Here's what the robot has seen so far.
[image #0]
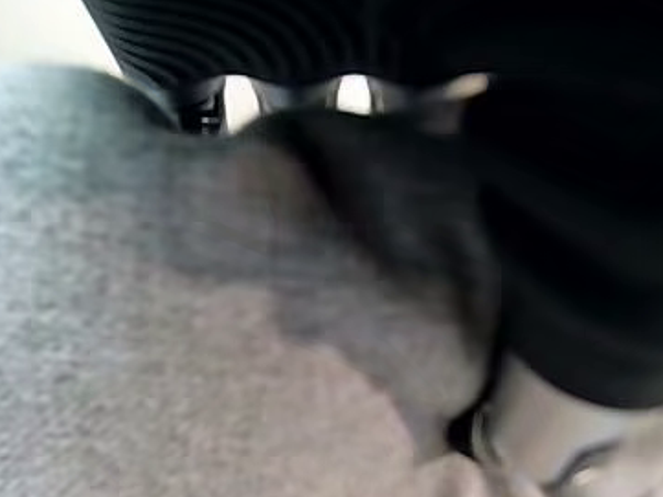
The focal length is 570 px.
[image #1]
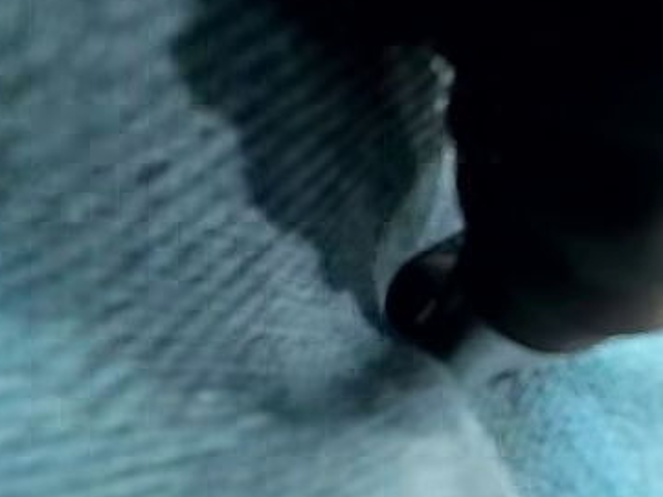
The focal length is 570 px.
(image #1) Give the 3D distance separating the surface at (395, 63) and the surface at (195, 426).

Approx. 0.057m.

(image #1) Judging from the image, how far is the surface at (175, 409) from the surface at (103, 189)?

Approx. 0.025m.

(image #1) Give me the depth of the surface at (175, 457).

Approx. 0.063m.

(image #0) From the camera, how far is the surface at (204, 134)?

Approx. 0.110m.

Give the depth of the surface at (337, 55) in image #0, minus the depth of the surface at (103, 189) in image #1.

0.021m.

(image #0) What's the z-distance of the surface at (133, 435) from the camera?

Approx. 0.093m.

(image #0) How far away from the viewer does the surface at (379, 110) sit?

Approx. 0.101m.

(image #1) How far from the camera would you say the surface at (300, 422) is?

Approx. 0.075m.

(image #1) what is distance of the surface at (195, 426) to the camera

Approx. 0.066m.

